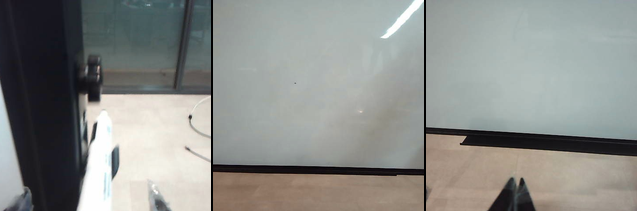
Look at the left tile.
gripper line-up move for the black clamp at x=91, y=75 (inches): 0 right, 2 up
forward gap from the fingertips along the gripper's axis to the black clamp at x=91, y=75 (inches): 1
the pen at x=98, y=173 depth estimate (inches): 4
